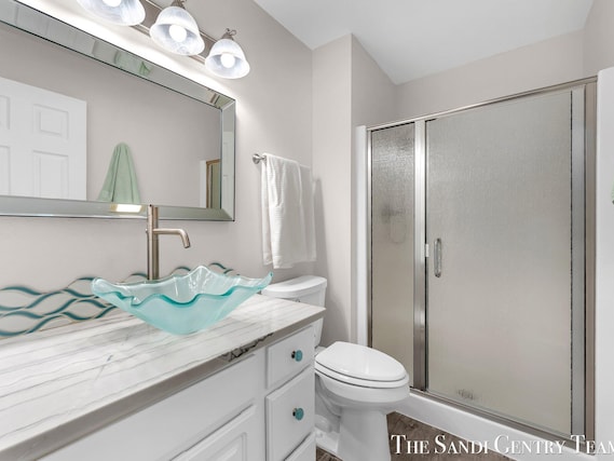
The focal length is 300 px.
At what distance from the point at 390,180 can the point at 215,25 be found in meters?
1.28

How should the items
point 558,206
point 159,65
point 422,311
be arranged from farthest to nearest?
point 422,311 → point 558,206 → point 159,65

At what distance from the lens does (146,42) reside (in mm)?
1086

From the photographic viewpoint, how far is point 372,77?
7.23ft

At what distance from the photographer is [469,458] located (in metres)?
1.51

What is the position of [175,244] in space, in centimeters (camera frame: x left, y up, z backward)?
(54, -6, -118)

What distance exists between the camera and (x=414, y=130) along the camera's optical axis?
72.7 inches

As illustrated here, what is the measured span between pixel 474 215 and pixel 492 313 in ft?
1.76

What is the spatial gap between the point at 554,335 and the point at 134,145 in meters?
2.05

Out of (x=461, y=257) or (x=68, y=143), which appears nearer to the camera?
(x=68, y=143)

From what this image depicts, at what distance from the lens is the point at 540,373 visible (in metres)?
1.55

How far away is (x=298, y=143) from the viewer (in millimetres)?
1927

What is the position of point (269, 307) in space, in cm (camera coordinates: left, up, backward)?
(14, -28, -108)

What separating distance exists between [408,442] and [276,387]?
117 centimetres

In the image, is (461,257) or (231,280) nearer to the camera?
(231,280)

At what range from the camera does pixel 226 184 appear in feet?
4.51

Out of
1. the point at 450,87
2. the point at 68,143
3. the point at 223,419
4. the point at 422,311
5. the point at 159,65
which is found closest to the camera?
the point at 223,419

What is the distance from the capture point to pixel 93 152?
0.94 meters

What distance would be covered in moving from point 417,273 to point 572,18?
178 centimetres

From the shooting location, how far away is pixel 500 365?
1652 millimetres

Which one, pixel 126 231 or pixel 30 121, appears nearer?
pixel 30 121

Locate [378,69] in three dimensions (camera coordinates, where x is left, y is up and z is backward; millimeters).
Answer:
(-537, 1225, -2304)

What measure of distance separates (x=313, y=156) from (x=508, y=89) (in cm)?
148
